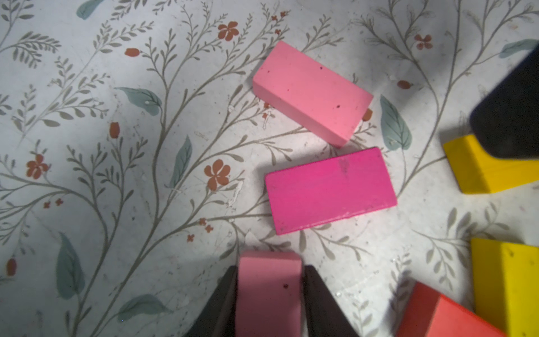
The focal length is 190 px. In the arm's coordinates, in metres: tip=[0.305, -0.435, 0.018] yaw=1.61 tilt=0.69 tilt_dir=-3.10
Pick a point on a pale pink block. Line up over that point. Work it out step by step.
Pale pink block: at (268, 302)
Going straight down, the gripper lands at: (269, 274)
Error right in the image ≈ 0.000 m
Error up in the image ≈ -0.007 m
Image right, in the arm's axes = (cos(yaw), sin(yaw)) = (cos(1.61), sin(1.61)) = (-0.039, 0.999)
Image up, in the arm's axes = (-sin(yaw), cos(yaw)) = (-0.999, -0.039)
Move = error right × image right + error up × image up = 0.000 × (-0.039, 0.999) + (-0.007) × (-0.999, -0.039) = (0.007, 0.000) m
New position = tip + move = (0.305, -0.435) + (0.007, 0.000) = (0.312, -0.435) m
Length of the move = √(0.007² + 0.000²) = 0.007 m
Lined up already (within 0.02 m)? 0.007 < 0.02, so yes
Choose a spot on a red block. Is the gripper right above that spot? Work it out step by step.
Red block: at (435, 316)
Going straight down, the gripper lands at: (269, 274)
Error right in the image ≈ 0.073 m
Error up in the image ≈ -0.013 m
Image right, in the arm's axes = (cos(yaw), sin(yaw)) = (cos(1.61), sin(1.61)) = (-0.039, 0.999)
Image up, in the arm's axes = (-sin(yaw), cos(yaw)) = (-0.999, -0.039)
Move = error right × image right + error up × image up = 0.073 × (-0.039, 0.999) + (-0.013) × (-0.999, -0.039) = (0.010, 0.073) m
New position = tip + move = (0.305, -0.435) + (0.010, 0.073) = (0.315, -0.362) m
Length of the move = √(0.010² + 0.073²) = 0.074 m
Lined up (within 0.02 m)? 0.074 ≥ 0.02, so no
